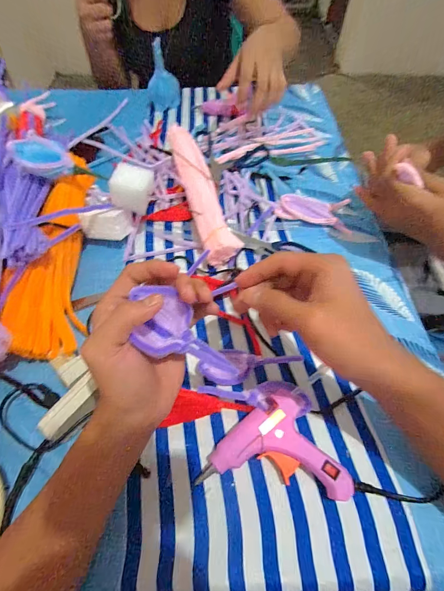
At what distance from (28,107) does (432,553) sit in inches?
37.07

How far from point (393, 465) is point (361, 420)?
0.046 meters

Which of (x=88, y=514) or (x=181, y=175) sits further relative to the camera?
(x=181, y=175)

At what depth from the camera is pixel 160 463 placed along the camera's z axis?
28.3 cm

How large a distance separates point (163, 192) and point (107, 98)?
1.263ft

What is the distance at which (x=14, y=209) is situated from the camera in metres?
0.359

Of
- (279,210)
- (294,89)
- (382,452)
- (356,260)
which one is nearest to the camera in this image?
(382,452)

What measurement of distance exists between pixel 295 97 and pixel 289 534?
817mm

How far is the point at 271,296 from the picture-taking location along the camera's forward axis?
21.3cm

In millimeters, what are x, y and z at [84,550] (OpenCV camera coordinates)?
(-113, 208, 223)

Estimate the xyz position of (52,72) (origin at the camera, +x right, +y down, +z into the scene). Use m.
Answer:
(-1.270, -1.673, 2.094)

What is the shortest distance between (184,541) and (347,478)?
0.161m

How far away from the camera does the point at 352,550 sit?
0.808 ft

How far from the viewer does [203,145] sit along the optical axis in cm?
55.1

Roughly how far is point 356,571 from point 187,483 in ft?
0.540

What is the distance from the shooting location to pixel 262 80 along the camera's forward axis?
465 mm

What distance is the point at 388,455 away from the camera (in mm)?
281

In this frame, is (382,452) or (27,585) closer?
(27,585)

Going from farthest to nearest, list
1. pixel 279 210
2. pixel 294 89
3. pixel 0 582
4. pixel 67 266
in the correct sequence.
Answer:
pixel 294 89 > pixel 279 210 > pixel 67 266 > pixel 0 582

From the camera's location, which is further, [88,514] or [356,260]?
[356,260]

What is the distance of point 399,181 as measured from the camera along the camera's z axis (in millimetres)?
330

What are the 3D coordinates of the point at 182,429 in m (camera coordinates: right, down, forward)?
(-0.043, 0.148, 0.301)

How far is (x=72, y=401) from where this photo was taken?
27.9cm
